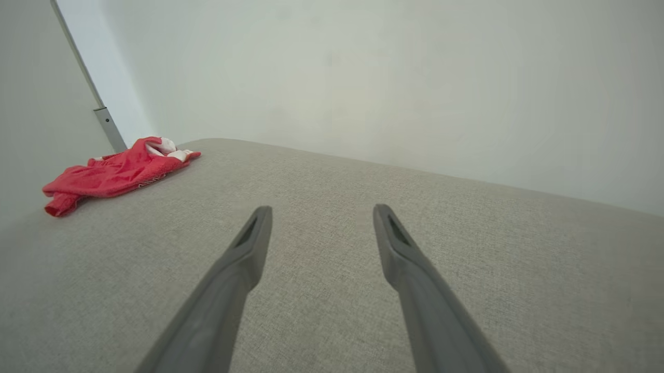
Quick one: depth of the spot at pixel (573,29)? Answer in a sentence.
It's 0.327 meters away.
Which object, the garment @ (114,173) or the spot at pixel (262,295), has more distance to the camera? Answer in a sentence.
The garment @ (114,173) is the farther one.
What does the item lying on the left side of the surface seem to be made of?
Cloth or fabric.
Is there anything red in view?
Yes, there is.
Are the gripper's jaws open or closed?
The gripper's jaws are open, with a gap between them.
